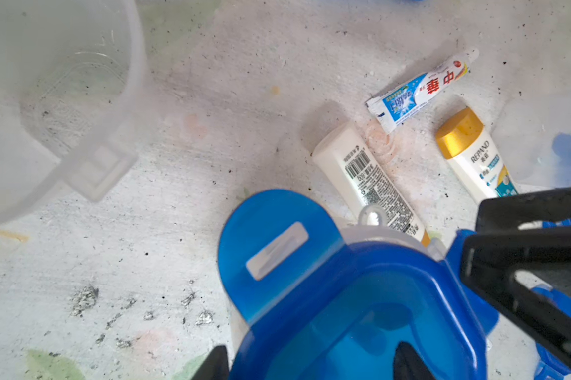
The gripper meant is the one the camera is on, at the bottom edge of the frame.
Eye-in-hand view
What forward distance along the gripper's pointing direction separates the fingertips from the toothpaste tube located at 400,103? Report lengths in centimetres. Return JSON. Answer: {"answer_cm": 18.7}
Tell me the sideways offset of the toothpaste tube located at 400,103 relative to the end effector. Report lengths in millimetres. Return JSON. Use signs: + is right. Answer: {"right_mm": 64}
